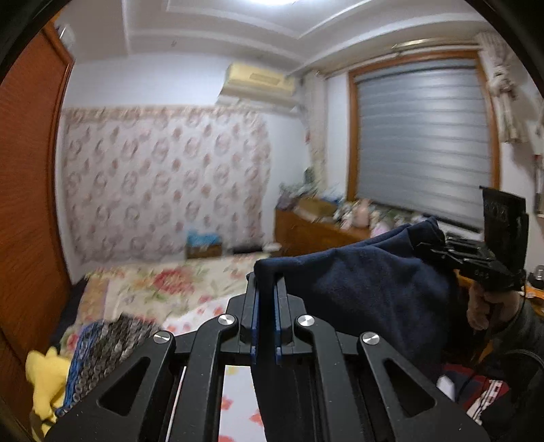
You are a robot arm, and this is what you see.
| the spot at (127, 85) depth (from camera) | 1.3 metres. |
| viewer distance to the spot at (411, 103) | 1.2 metres. |
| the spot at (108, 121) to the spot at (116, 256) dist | 1.3 metres. |
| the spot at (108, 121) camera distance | 1.3 metres. |
